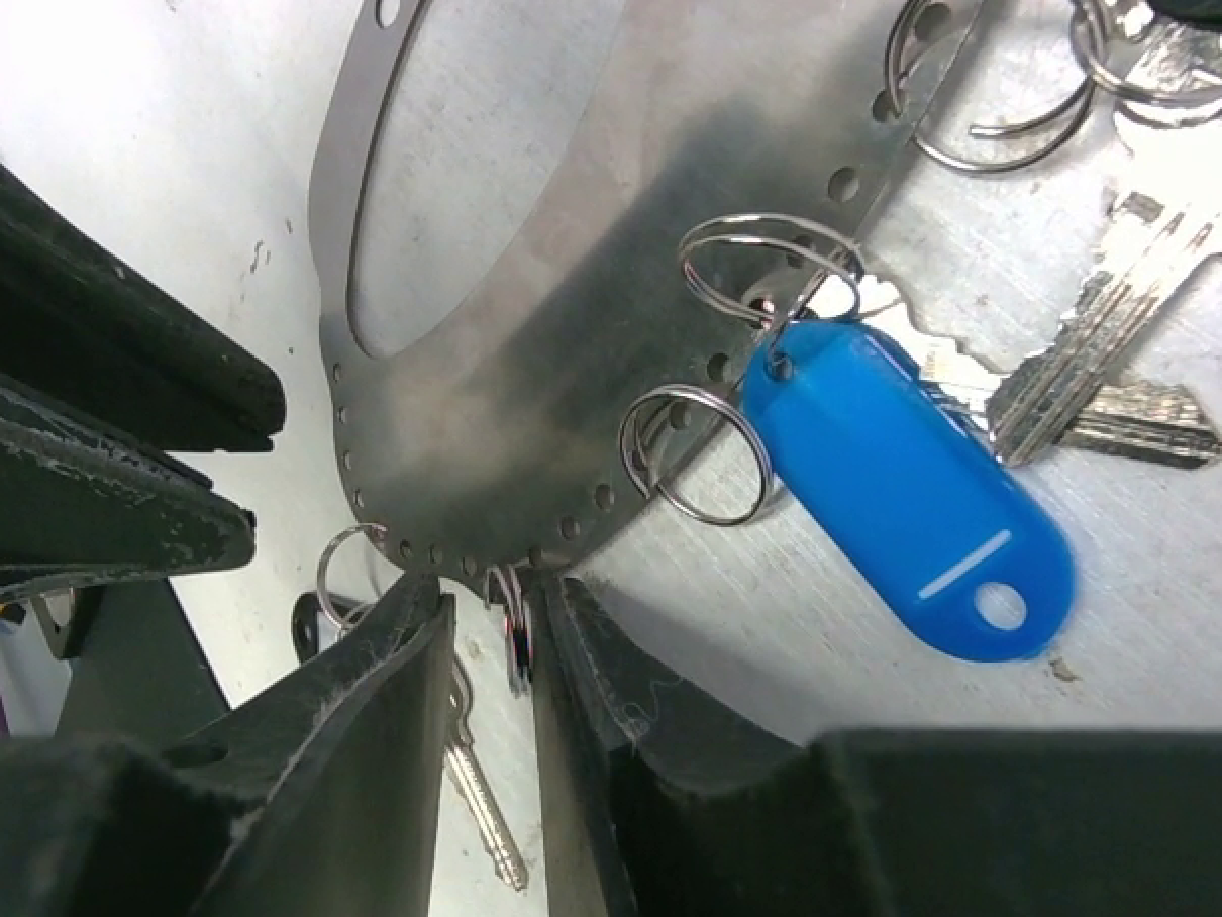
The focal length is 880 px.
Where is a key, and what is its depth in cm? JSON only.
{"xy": [510, 853], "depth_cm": 16.9}
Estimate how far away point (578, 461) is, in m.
0.144
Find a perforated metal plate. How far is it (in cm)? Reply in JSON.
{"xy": [736, 122], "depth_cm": 12.1}
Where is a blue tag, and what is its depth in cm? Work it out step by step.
Pixel: (920, 505)
Endpoints: (778, 347), (1043, 646)
Size in pixels = √((1043 - 778)² + (646 - 347)²) = 400 px
Real size ≈ 4.8 cm
Distance = focal length · real size / size in pixels = 880 · 4.8 / 400 = 10.6 cm
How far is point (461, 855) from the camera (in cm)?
18.1
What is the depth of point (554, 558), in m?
0.152
